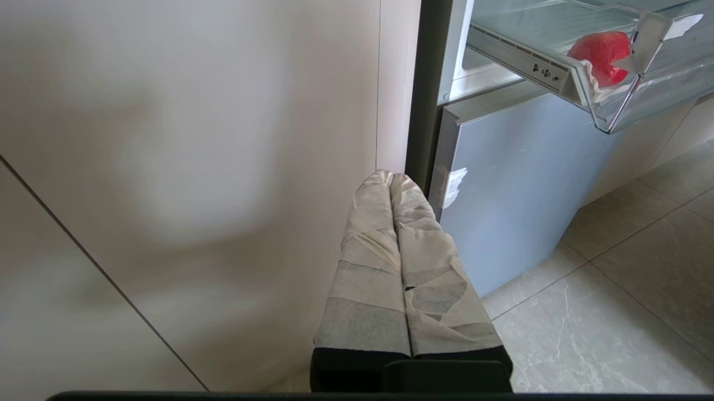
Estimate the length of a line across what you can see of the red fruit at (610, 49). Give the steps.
Actual size ≈ 5.9 cm
Edge pixels: (592, 68), (626, 34)
Size in the image = √((626 - 592)² + (68 - 34)²) = 48 px
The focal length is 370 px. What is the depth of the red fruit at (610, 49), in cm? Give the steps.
Distance = focal length × actual size / size in the image = 370 × 5.9 / 48 = 45.5 cm
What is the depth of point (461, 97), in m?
0.628
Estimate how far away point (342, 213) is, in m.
0.699
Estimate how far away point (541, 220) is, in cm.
99.1
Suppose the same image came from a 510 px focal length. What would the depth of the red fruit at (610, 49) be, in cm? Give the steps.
Distance = focal length × actual size / size in the image = 510 × 5.9 / 48 = 62.7 cm
